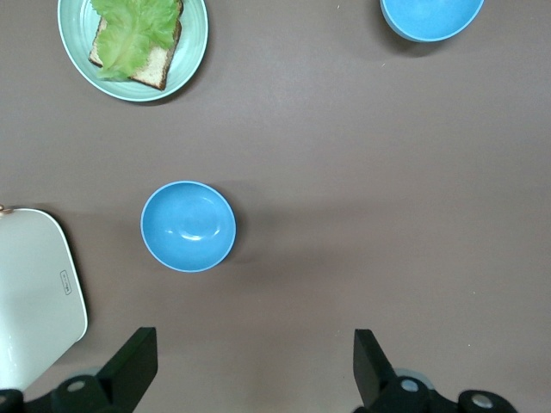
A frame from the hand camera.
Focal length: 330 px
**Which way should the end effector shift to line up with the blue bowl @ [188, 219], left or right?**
left

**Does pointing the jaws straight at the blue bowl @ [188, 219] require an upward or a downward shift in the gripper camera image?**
up

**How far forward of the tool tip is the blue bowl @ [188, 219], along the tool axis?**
344 millimetres

